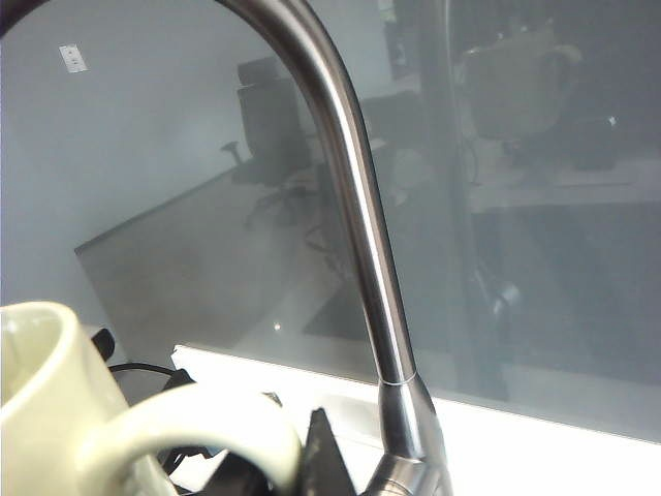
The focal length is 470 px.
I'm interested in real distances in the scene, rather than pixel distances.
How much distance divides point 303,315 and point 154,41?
0.241 metres

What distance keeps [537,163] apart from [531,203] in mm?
24

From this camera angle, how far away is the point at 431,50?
0.851 feet

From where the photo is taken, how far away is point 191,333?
514 millimetres

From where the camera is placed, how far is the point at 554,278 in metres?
0.287

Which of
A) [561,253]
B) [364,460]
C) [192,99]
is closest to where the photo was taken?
[561,253]

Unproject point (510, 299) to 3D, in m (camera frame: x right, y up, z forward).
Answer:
(0.114, -0.034, 0.307)

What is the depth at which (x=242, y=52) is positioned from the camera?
0.310 m

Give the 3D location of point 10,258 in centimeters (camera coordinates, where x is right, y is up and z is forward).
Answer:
(-42.9, -1.6, 62.1)

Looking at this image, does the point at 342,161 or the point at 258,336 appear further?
the point at 258,336

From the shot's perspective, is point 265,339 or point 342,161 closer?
point 342,161

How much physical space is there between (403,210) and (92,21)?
0.277 m

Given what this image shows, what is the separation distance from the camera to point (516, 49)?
24.1 cm

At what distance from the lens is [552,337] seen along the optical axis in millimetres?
305

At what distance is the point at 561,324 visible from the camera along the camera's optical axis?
0.979 feet

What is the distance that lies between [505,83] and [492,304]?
0.467 feet

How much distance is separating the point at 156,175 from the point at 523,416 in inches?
13.99

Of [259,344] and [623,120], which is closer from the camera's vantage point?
[623,120]

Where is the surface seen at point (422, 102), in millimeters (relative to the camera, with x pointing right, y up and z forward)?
(50, 84, 275)

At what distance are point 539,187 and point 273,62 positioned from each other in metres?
0.181

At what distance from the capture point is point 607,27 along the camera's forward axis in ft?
0.721

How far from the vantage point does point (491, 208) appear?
285mm

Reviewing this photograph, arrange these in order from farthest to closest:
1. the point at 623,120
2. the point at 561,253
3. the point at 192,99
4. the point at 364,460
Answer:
the point at 364,460 → the point at 192,99 → the point at 561,253 → the point at 623,120
